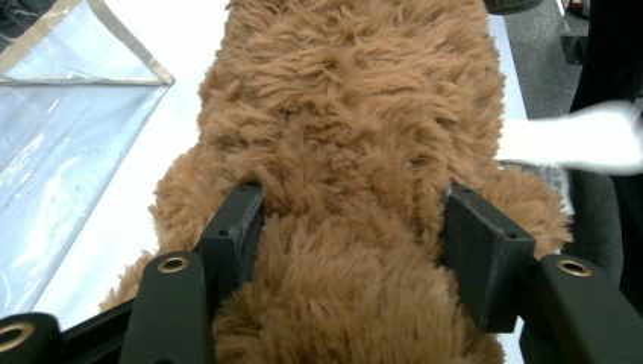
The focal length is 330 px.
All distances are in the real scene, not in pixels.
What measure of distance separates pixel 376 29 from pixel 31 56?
1.406 ft

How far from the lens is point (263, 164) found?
0.316 feet

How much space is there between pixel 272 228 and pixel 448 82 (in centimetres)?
6.8

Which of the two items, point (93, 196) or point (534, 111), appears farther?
point (534, 111)

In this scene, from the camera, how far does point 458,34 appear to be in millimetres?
110

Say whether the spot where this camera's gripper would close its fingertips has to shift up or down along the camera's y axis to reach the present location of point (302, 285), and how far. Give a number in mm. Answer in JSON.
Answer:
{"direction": "down", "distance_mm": 18}

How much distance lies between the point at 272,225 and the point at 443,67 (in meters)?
0.071

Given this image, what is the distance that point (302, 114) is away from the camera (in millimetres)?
97

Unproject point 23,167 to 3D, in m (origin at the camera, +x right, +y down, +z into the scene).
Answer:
(-0.245, -0.012, 0.268)

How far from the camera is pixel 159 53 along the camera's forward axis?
1.093 feet

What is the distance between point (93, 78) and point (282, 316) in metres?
0.349

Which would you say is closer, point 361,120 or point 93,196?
point 361,120

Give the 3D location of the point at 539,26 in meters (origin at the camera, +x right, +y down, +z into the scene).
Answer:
(0.870, -0.623, 1.306)

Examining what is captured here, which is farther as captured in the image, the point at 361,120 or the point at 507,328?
the point at 361,120

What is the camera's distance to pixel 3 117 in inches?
12.08

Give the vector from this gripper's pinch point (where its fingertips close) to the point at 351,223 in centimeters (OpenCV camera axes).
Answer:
(-0.2, 0.4, -2.3)

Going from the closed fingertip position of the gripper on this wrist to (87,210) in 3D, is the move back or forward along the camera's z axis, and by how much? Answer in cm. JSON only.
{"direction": "forward", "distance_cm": 12.4}

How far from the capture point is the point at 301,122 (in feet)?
0.317

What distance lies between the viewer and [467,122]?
3.96 inches

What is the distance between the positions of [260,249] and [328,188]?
2.5 centimetres

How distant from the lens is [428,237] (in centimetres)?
9.1

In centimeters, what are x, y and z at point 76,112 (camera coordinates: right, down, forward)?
(-22.3, -6.3, 29.7)

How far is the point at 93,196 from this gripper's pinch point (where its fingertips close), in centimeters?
22.2

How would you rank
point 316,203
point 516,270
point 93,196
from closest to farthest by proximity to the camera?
point 516,270, point 316,203, point 93,196

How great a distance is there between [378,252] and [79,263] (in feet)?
0.719

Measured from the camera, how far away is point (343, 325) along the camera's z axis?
75 mm

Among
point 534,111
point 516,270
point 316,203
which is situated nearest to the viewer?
point 516,270
